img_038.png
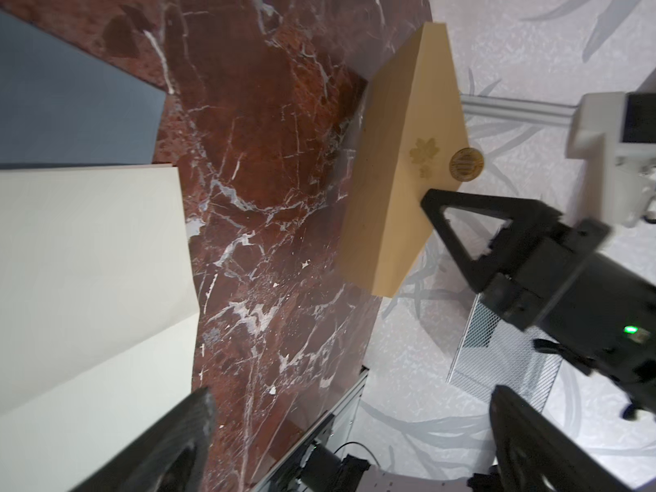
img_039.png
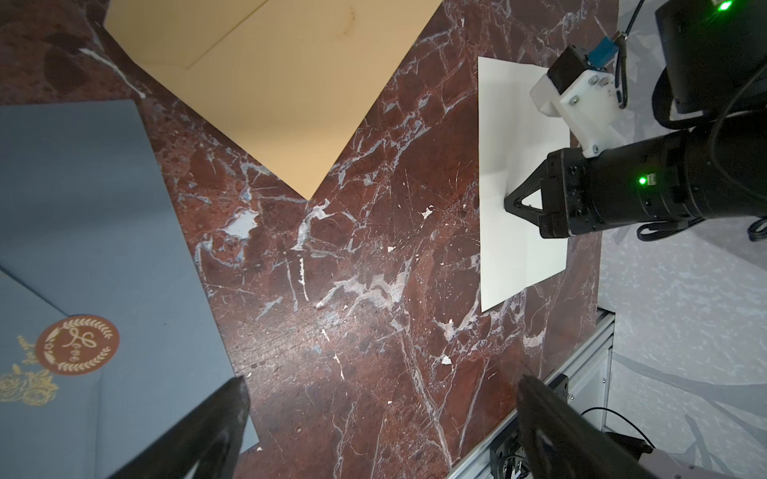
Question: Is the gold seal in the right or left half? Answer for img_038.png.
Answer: right

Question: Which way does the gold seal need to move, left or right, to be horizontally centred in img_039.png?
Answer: right

